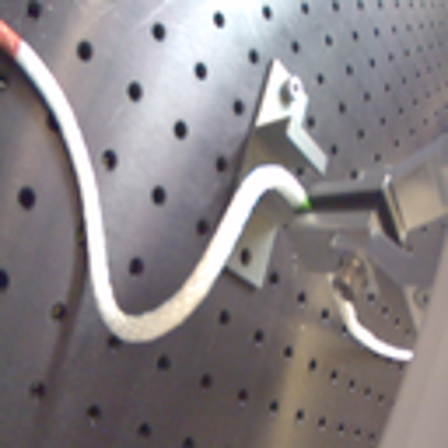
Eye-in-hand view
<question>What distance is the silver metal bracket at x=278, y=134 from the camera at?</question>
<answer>about 16.4 centimetres</answer>
